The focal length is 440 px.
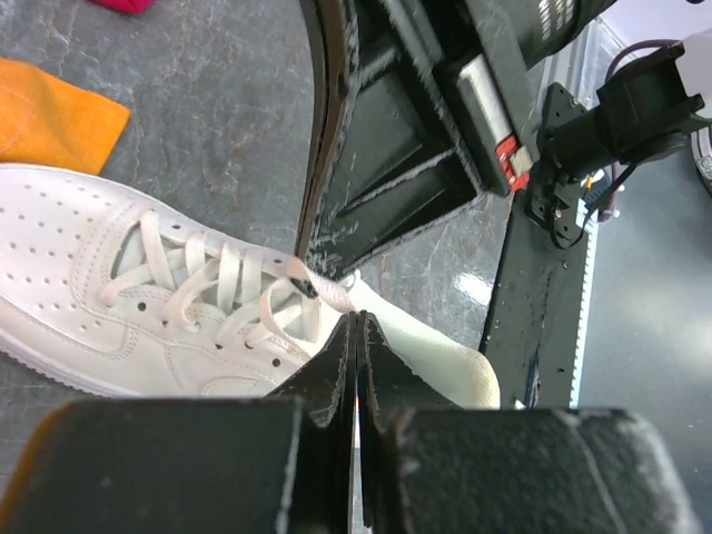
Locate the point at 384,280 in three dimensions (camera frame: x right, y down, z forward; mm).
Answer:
(17, 10, 345)

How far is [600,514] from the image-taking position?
29 millimetres

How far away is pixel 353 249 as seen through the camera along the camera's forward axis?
174mm

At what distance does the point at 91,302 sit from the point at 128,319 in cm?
1.7

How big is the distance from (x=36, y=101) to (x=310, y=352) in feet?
0.659

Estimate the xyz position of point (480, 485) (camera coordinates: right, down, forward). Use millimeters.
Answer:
(8, 15, 30)

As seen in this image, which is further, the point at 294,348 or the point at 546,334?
the point at 546,334

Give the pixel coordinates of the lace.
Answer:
(319,282)

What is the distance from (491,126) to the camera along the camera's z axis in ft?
0.467

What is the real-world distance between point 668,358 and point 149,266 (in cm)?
58.6

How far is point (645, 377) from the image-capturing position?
0.493 m

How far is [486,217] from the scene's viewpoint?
42.2cm

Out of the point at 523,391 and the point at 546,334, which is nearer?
the point at 523,391

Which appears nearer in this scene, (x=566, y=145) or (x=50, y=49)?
(x=50, y=49)

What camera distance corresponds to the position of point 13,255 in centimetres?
18.6

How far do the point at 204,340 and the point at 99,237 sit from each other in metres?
0.066

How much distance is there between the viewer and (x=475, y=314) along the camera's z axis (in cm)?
38.7

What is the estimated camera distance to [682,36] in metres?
0.647
